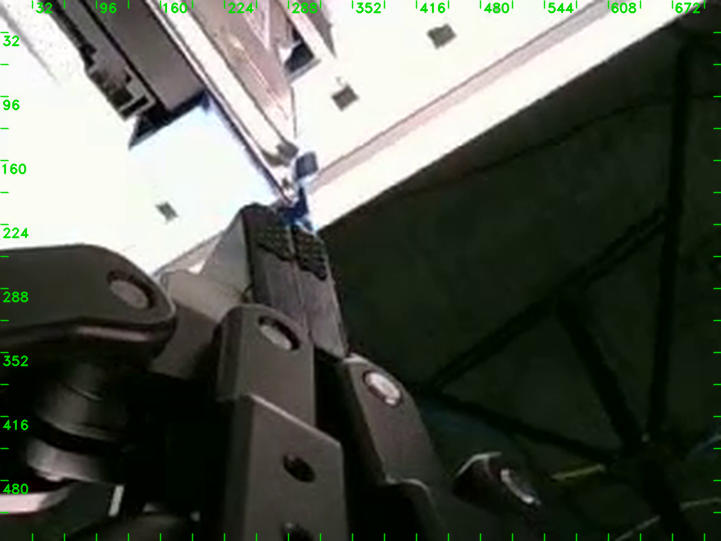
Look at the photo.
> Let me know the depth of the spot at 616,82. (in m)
Looks like 1.3 meters.
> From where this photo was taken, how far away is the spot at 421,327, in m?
The spot at 421,327 sits about 1.4 meters away.
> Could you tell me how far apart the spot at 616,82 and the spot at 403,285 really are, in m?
Somewhere around 0.4 meters.
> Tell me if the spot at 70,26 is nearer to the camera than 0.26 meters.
yes
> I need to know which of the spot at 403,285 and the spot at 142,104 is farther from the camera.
The spot at 403,285, it's more distant.
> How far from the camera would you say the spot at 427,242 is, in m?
Close to 1.3 meters.
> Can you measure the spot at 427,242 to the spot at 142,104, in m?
Looks like 1.2 meters.
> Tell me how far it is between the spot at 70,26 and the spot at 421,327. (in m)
They're about 1.2 meters apart.
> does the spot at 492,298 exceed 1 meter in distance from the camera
yes
